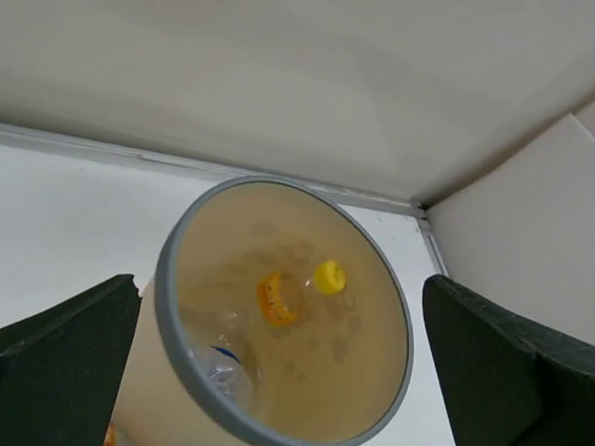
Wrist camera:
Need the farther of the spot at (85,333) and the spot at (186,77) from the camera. The spot at (186,77)
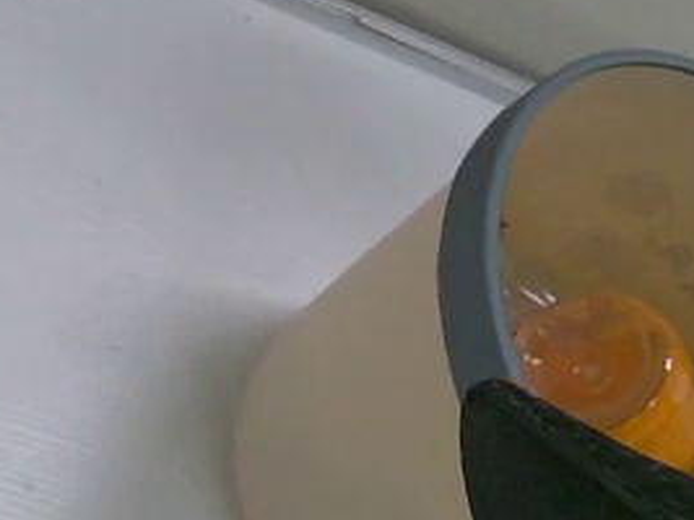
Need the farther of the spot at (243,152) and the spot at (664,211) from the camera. The spot at (243,152)
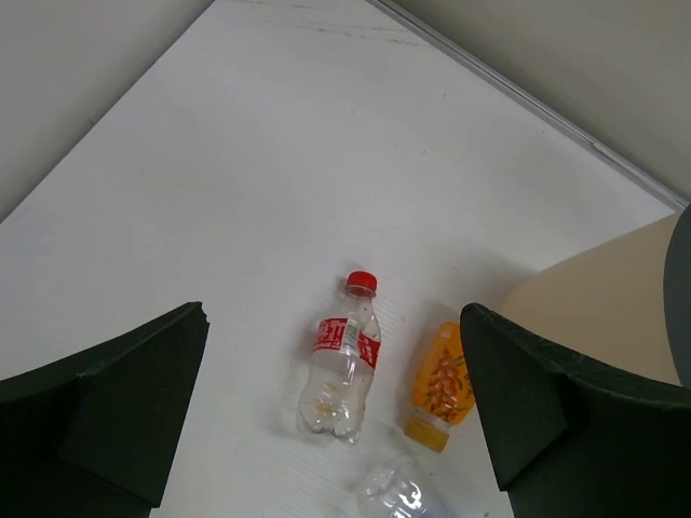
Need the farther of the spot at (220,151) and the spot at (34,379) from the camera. The spot at (220,151)
